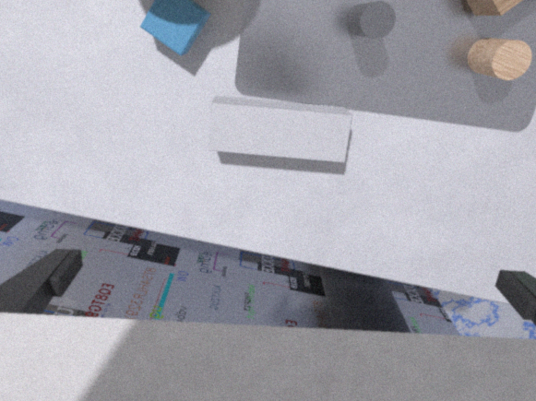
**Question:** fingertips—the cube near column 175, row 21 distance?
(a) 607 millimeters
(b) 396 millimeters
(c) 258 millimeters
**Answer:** c

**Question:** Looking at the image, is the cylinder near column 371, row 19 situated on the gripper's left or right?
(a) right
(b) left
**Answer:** a

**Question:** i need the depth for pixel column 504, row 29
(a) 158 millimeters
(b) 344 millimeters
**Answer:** b

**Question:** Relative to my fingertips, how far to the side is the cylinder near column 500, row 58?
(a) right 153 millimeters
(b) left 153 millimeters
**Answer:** a

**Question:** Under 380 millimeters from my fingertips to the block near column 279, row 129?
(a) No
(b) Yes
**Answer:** b

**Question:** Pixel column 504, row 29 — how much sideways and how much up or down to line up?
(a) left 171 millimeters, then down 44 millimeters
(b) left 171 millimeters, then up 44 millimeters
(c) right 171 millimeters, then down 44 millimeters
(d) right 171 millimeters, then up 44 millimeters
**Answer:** d

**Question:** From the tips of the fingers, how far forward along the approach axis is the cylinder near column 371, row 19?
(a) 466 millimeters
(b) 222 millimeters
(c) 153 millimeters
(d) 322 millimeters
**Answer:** b

